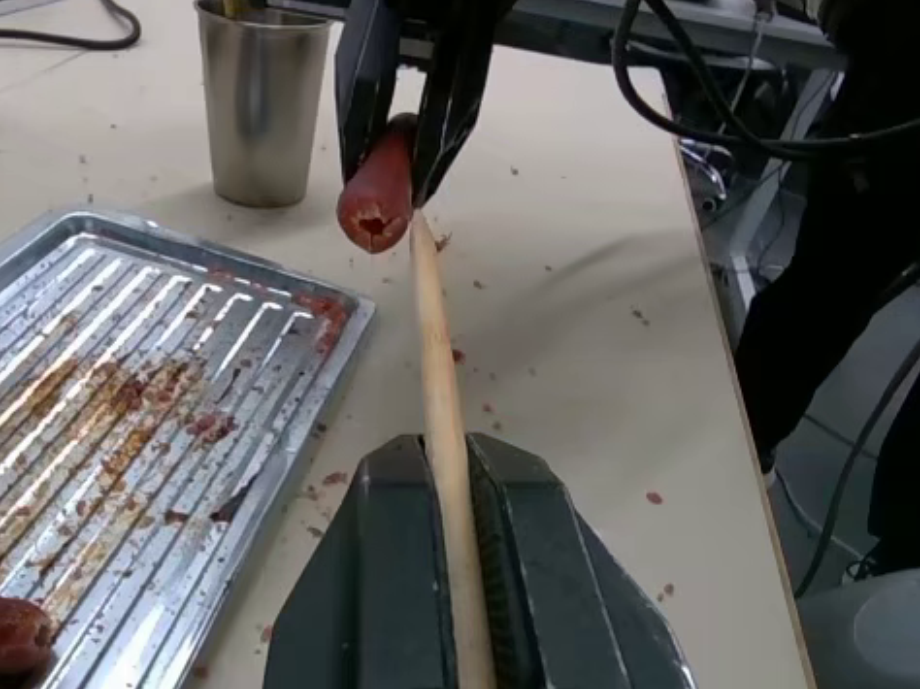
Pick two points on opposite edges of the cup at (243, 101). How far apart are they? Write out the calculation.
Physical size ≈ 5.3 cm
Opposite edges: (203, 96), (317, 112)
Apparent size = √((317 - 203)² + (112 - 96)²) = 115 px
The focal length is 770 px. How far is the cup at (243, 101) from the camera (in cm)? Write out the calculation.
Distance = focal length × physical size / apparent size = 770 × 5.3 / 115 = 35.5 cm
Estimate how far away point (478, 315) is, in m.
0.321
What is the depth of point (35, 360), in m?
0.254
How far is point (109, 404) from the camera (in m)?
0.244
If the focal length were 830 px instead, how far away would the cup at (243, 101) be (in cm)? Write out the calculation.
Distance = focal length × physical size / apparent size = 830 × 5.3 / 115 = 38.3 cm
